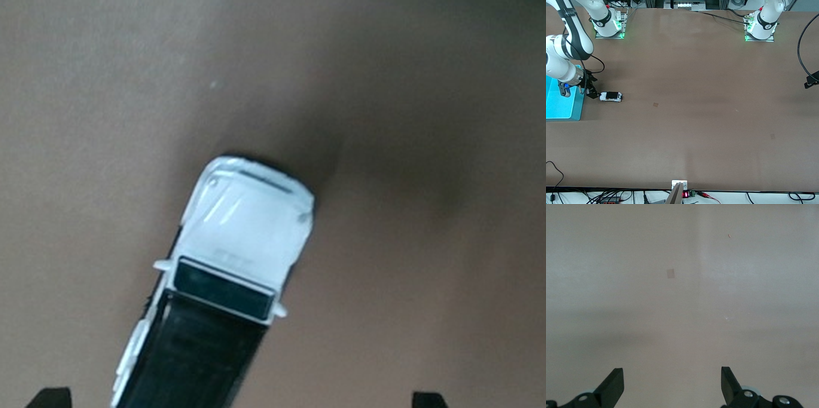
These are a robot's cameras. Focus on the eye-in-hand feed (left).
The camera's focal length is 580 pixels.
1. How far back from the lens is the white jeep toy seen at <229, 287>?
About 22.2 centimeters
2. From the spot at <526, 190>, how far is the spot at <119, 220>?
About 18.5 centimeters
3. Find the depth of the spot at <173, 257>.
About 22.7 centimeters
4. Which object lies further away from the lens, the spot at <122, 46> or the spot at <277, 331>?
The spot at <277, 331>
5. Judge whether the spot at <526, 190> lies more than 20 centimeters away from the camera. Reply YES or NO.
YES
